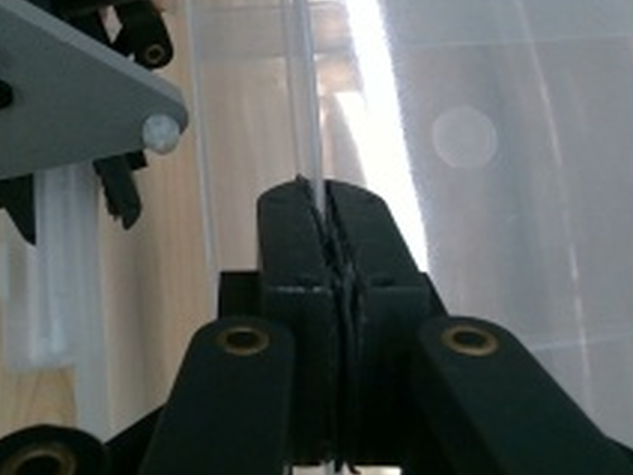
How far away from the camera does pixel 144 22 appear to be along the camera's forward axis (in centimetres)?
14.7

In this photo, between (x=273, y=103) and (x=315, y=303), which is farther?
(x=273, y=103)

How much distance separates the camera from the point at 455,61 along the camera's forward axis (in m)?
0.23

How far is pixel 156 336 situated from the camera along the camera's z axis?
0.880 feet

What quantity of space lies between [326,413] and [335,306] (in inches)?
0.65

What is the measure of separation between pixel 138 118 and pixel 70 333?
0.385 ft

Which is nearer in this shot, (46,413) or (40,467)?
(40,467)

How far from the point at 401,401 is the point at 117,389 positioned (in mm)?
189

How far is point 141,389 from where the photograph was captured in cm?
26.4

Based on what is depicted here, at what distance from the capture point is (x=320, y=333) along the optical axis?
0.10 metres

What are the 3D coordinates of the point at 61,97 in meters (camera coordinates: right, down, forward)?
(-0.029, -0.016, 0.072)

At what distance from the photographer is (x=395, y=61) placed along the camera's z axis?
22.5 cm

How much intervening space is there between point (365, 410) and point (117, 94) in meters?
0.06

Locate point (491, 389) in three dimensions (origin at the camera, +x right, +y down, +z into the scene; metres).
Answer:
(0.021, 0.019, 0.084)

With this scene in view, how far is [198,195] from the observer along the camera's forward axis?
28.1 centimetres

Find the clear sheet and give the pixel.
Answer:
(595,135)

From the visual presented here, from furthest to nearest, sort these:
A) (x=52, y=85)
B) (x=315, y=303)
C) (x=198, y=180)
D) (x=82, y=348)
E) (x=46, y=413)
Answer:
1. (x=198, y=180)
2. (x=46, y=413)
3. (x=82, y=348)
4. (x=315, y=303)
5. (x=52, y=85)

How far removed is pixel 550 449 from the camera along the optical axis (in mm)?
74
